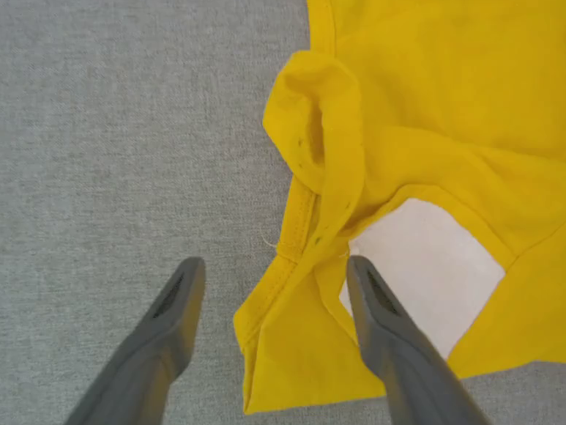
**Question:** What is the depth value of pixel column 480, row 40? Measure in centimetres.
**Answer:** 17.3 centimetres

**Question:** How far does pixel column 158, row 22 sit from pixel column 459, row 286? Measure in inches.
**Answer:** 6.9 inches

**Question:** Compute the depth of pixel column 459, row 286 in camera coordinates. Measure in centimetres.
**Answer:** 14.3 centimetres

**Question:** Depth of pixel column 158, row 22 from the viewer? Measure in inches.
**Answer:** 6.6 inches

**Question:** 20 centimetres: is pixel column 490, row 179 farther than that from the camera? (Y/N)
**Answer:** N

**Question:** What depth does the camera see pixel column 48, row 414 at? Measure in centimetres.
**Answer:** 14.2 centimetres

